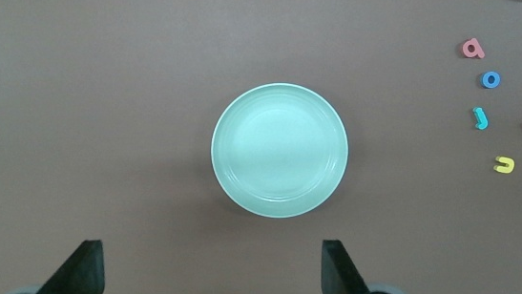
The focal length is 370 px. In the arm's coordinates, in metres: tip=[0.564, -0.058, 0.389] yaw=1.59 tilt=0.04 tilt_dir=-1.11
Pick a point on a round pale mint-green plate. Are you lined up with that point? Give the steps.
Round pale mint-green plate: pixel (279, 151)
Going straight down, the gripper lands at: (239, 122)
Offset right in the image: about 0.058 m
Offset up in the image: about -0.045 m
Image right, in the arm's axes = (cos(yaw), sin(yaw)) = (cos(1.59), sin(1.59)) = (-0.019, 1.000)
Image up, in the arm's axes = (-sin(yaw), cos(yaw)) = (-1.000, -0.019)
Move = offset right * image right + offset up * image up = 0.058 * (-0.019, 1.000) + (-0.045) * (-1.000, -0.019) = (0.044, 0.059) m
Target = tip + move = (0.564, -0.058) + (0.044, 0.059) = (0.608, 0.001) m
Distance to move = sqrt(0.044^2 + 0.059^2) = 0.074 m
Lined up (within 0.02 m)? 0.074 >= 0.02, so no
